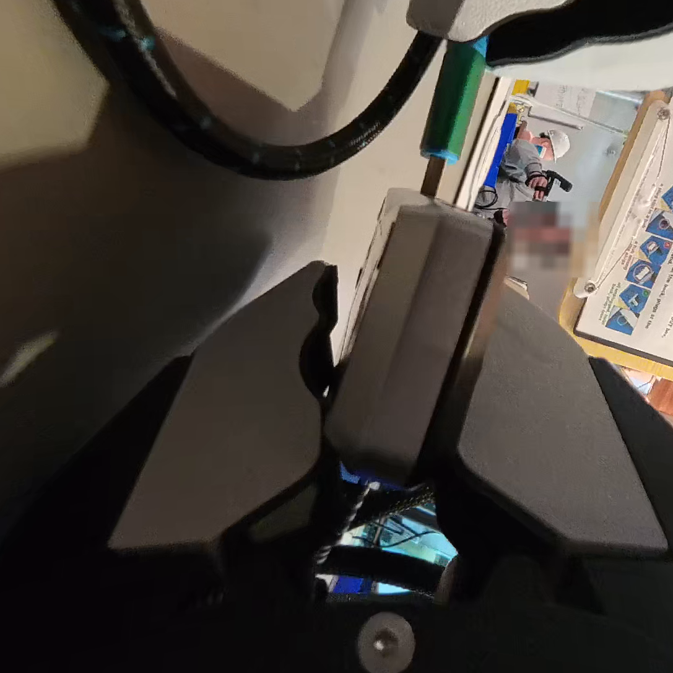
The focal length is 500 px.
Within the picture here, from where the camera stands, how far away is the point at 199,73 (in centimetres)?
7.9

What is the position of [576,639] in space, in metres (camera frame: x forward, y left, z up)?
(0.050, -0.025, -0.030)

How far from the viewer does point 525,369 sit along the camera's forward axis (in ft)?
0.286

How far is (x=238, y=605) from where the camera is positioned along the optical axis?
2.36 inches

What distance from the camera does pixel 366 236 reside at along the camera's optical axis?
0.698 ft

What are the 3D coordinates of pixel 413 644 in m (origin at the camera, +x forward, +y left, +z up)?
(0.052, -0.008, -0.031)

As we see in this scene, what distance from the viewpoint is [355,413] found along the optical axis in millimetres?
69

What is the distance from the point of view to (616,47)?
3.86 inches

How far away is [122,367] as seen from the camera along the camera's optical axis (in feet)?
0.306

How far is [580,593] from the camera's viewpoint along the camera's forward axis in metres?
0.060

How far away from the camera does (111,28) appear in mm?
58
